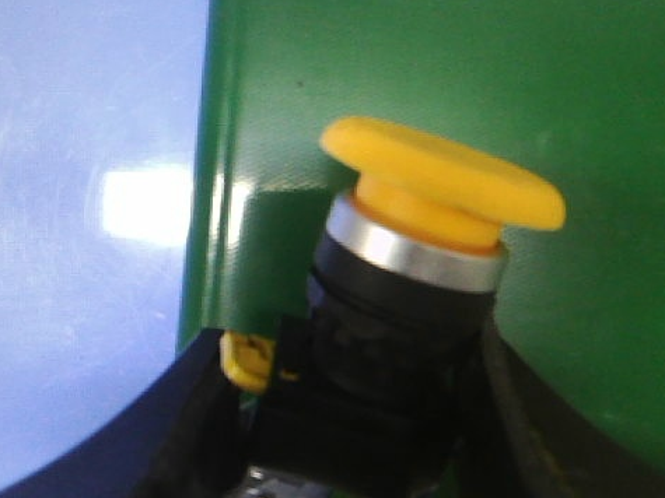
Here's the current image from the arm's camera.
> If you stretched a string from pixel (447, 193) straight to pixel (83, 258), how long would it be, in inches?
4.0 in
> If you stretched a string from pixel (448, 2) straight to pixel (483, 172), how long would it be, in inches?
2.3 in
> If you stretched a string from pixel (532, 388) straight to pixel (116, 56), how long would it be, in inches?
4.8 in
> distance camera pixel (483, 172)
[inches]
4.0 in
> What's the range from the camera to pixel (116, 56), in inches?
6.4 in
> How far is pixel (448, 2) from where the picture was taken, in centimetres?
14.3 cm
